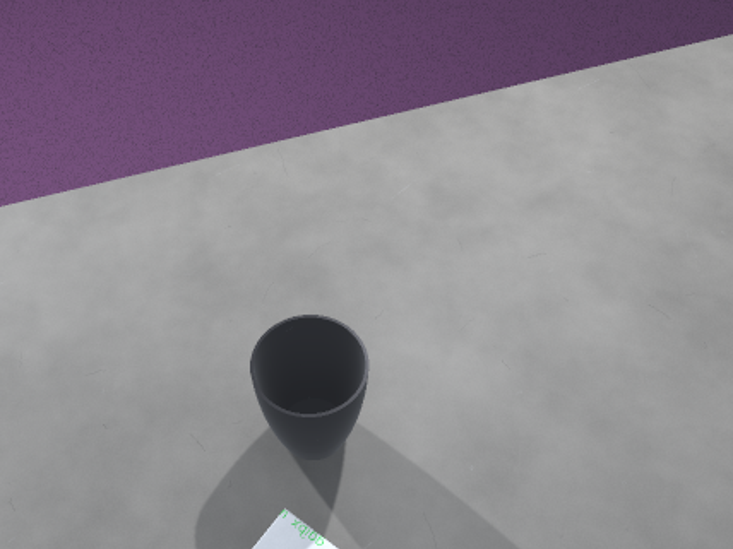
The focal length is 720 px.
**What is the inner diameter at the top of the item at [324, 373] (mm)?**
49 mm

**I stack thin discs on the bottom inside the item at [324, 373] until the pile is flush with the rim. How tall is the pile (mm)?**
64 mm

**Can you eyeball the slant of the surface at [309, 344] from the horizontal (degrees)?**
85°

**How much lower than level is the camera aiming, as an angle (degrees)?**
52°

